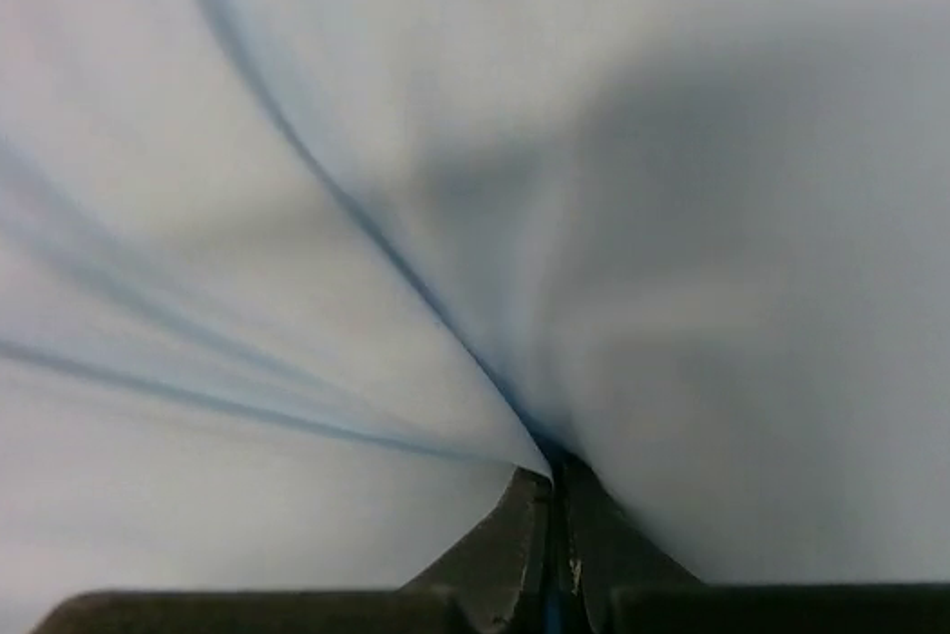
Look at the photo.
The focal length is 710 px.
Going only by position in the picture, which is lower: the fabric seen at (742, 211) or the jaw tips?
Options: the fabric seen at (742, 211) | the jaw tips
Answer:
the jaw tips
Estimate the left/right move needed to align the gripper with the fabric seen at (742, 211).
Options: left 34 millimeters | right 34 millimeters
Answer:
right 34 millimeters
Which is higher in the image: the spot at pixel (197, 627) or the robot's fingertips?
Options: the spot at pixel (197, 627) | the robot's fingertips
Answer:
the robot's fingertips
